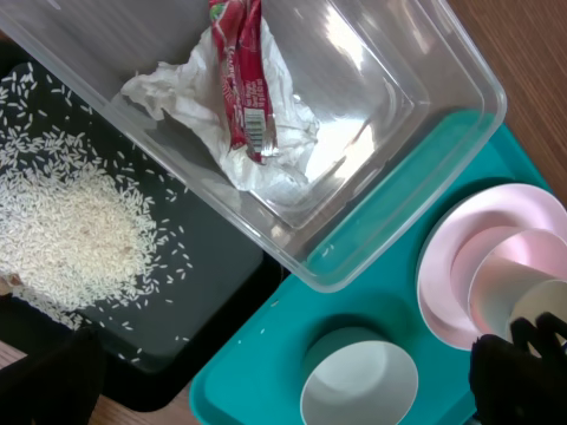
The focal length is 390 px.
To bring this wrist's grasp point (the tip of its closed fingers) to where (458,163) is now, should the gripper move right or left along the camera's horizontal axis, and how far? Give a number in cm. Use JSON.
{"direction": "right", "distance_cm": 11.9}

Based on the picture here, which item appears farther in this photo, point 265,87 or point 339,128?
point 339,128

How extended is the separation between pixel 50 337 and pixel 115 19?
0.889 feet

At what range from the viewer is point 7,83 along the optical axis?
0.923 feet

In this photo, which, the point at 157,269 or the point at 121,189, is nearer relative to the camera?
the point at 121,189

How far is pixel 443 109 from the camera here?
13.04 inches

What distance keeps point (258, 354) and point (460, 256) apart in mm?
225

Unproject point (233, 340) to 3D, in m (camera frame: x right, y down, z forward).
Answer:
(-0.047, 0.119, 0.357)

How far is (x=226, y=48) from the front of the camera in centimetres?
26.3

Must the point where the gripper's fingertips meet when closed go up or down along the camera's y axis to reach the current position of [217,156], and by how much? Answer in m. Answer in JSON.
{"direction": "up", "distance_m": 0.076}

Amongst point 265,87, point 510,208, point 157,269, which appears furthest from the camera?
point 510,208

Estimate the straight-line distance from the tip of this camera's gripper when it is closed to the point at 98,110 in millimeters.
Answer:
182

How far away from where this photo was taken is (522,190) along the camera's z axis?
0.37 meters

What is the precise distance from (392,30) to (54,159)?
0.925ft

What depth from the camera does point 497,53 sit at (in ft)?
1.15

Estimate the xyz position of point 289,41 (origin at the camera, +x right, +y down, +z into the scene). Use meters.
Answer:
(0.005, -0.138, 0.309)

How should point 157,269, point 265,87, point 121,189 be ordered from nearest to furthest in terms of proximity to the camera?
point 265,87
point 121,189
point 157,269

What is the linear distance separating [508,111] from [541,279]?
16.3cm

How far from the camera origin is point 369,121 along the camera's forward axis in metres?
0.34

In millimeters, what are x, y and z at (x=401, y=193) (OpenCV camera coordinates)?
(101, -17, 329)

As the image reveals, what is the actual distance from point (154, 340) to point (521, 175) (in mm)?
398

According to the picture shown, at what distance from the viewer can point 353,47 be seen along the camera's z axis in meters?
0.32

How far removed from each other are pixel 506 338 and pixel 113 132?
1.199 ft

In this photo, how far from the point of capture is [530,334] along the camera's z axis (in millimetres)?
295

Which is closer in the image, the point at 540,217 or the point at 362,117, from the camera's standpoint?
the point at 362,117

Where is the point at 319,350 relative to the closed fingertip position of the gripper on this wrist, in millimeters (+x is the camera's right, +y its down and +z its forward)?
(35, 103, 285)

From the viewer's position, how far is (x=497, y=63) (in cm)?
35.3
